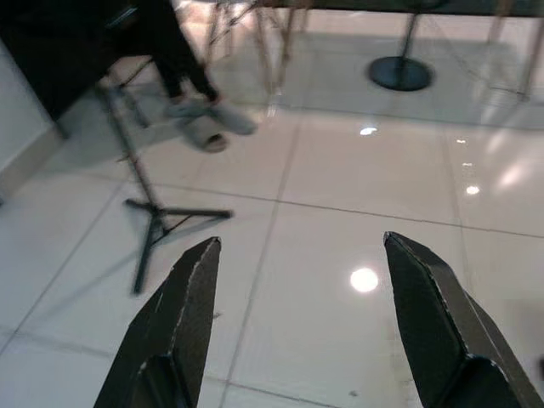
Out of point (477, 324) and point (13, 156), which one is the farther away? point (13, 156)
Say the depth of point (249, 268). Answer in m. 0.948 m
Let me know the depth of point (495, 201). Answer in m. 1.063 m
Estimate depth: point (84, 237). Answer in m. 1.030 m
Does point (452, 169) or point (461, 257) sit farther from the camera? point (452, 169)
